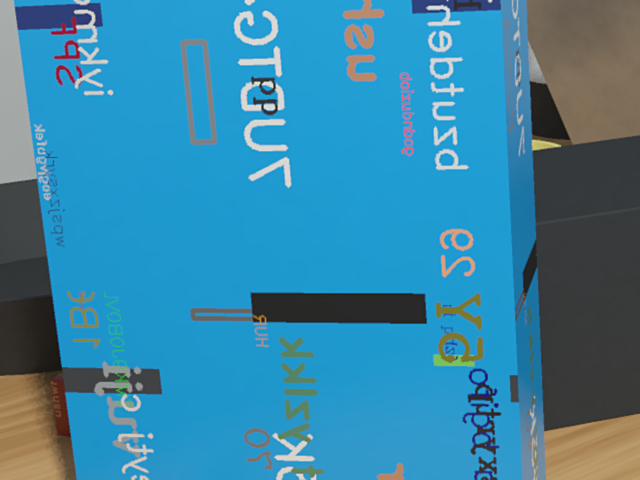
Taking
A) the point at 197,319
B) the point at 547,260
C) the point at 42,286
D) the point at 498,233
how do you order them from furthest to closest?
the point at 42,286 > the point at 547,260 > the point at 197,319 > the point at 498,233

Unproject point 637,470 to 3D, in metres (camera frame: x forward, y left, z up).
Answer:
(0.600, -0.121, -0.088)

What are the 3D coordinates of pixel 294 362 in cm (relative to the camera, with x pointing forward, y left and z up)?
(52.2, 0.8, -4.0)

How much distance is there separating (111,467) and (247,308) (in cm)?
8.1

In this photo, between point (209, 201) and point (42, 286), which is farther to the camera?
point (42, 286)

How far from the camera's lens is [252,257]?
514mm

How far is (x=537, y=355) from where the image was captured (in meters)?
0.554

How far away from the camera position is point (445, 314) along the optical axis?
50.4cm

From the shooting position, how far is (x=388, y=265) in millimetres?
504

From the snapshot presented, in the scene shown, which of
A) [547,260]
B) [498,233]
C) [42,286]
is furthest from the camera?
[42,286]

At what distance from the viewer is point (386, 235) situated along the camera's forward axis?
0.501 metres

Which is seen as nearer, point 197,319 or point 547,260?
point 197,319

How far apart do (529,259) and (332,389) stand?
0.263 ft

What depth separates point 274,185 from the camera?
50.5 centimetres

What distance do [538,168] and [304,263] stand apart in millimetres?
218

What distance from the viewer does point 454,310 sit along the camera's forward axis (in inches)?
19.78

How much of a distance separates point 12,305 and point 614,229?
0.276 metres

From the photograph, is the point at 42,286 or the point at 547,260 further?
the point at 42,286

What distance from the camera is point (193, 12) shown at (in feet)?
1.623

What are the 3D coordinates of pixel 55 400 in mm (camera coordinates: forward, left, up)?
(672, 113, -68)

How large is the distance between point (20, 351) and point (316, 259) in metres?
0.275

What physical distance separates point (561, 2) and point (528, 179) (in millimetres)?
445

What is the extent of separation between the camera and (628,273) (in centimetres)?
63.2
